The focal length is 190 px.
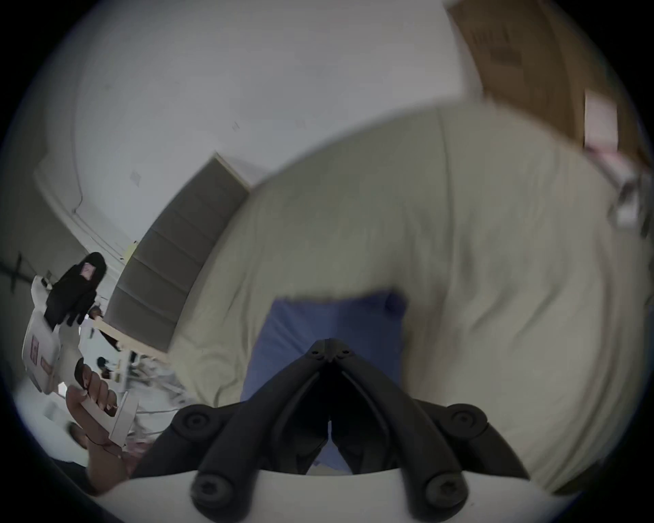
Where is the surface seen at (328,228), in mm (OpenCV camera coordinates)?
(4, -67, 393)

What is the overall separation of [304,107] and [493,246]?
99.0cm

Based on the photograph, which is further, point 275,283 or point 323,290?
point 275,283

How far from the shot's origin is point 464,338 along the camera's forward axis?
157 millimetres

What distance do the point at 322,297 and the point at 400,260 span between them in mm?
131

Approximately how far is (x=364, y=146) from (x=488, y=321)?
602 mm

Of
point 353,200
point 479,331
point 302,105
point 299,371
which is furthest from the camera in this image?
point 302,105

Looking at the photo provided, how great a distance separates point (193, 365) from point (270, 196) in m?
0.694

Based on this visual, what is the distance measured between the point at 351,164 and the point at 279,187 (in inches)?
14.84

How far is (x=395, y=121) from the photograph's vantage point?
1.883ft

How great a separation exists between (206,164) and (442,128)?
1220 millimetres

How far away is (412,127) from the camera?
1.569 feet

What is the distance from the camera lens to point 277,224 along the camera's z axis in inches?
21.67

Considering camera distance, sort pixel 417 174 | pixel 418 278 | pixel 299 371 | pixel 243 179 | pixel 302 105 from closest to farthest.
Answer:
1. pixel 299 371
2. pixel 418 278
3. pixel 417 174
4. pixel 302 105
5. pixel 243 179

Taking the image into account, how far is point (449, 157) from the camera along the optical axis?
12.34 inches

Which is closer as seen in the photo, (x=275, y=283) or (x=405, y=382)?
(x=405, y=382)

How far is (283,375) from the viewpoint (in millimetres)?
72

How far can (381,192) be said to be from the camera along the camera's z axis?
36.8cm

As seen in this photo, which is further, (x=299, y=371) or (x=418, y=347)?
(x=418, y=347)

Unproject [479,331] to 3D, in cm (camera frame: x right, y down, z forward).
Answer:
(15.8, 7.2, 15.0)

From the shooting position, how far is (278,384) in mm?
65

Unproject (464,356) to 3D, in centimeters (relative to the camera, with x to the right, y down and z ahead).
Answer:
(13.8, 9.5, 14.7)

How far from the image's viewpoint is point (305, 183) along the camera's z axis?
63.1cm
